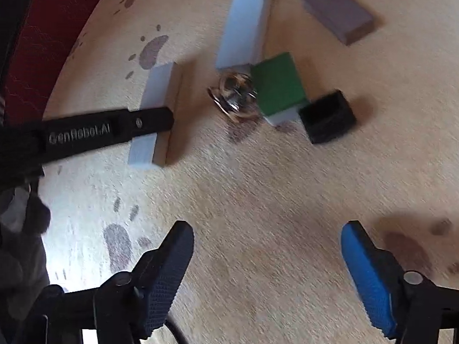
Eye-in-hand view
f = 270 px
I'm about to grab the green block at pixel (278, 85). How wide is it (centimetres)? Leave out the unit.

2.8

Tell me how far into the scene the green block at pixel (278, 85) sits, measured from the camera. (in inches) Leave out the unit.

6.2

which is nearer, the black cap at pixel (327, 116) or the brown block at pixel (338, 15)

black cap

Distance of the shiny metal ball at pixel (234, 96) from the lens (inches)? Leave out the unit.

6.5

